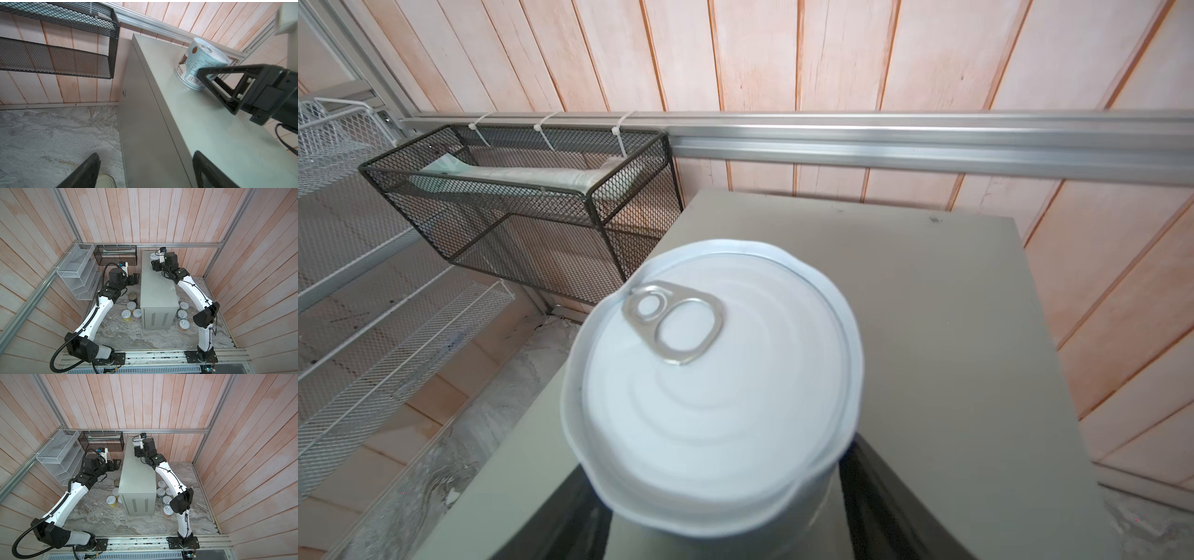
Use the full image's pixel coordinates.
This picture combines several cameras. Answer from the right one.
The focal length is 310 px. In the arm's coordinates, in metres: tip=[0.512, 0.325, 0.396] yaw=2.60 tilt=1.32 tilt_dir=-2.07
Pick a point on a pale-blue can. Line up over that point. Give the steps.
Pale-blue can: pixel (715, 369)
Where the gripper would land: (720, 453)
Error right in the image: about 0.003 m
Error up in the image: about 0.007 m
Image right, in the arm's axes = (cos(yaw), sin(yaw)) = (cos(2.60), sin(2.60)) = (-0.857, 0.516)
Image up, in the arm's axes = (-sin(yaw), cos(yaw)) = (-0.516, -0.857)
Move = error right * image right + error up * image up = 0.003 * (-0.857, 0.516) + 0.007 * (-0.516, -0.857) = (-0.006, -0.004) m
Target = tip + move = (0.512, 0.325) + (-0.006, -0.004) = (0.506, 0.321) m
Distance to move = sqrt((-0.006)^2 + (-0.004)^2) = 0.007 m
Lined up already (within 0.02 m)? 0.007 < 0.02, so yes
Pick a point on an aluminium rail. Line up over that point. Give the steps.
Aluminium rail: pixel (928, 140)
Where the gripper would land: (720, 453)
Error right in the image: about 0.148 m
Error up in the image: about 0.187 m
Image right, in the arm's axes = (cos(yaw), sin(yaw)) = (cos(2.60), sin(2.60)) = (-0.857, 0.516)
Image up, in the arm's axes = (-sin(yaw), cos(yaw)) = (-0.516, -0.857)
Move = error right * image right + error up * image up = 0.148 * (-0.857, 0.516) + 0.187 * (-0.516, -0.857) = (-0.223, -0.084) m
Target = tip + move = (0.512, 0.325) + (-0.223, -0.084) = (0.289, 0.241) m
Distance to move = sqrt((-0.223)^2 + (-0.084)^2) = 0.238 m
Lined up already (within 0.02 m)? 0.238 >= 0.02, so no
